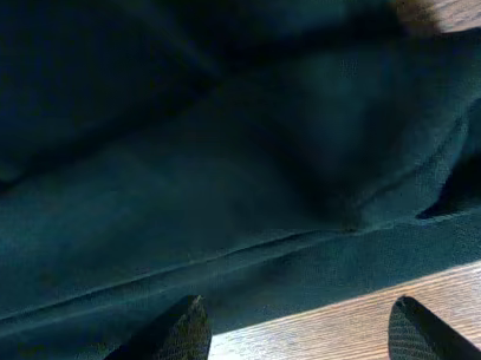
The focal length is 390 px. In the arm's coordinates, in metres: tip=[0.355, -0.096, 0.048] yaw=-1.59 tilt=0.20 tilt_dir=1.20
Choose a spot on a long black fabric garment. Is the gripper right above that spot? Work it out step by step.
Long black fabric garment: at (202, 133)
Going straight down, the gripper lands at: (324, 224)
Offset right in the picture: about -0.046 m
Offset up in the picture: about 0.030 m
Picture right, in the arm's axes = (cos(yaw), sin(yaw)) = (cos(-1.59), sin(-1.59)) = (-0.019, -1.000)
Picture up, in the arm's axes = (-sin(yaw), cos(yaw)) = (1.000, -0.019)
Move = offset right * picture right + offset up * picture up = -0.046 * (-0.019, -1.000) + 0.030 * (1.000, -0.019) = (0.031, 0.045) m
New position = tip + move = (0.355, -0.096) + (0.031, 0.045) = (0.386, -0.051) m
Length of the move = sqrt(0.031^2 + 0.045^2) = 0.055 m
Lined up (within 0.02 m)? 0.055 >= 0.02, so no
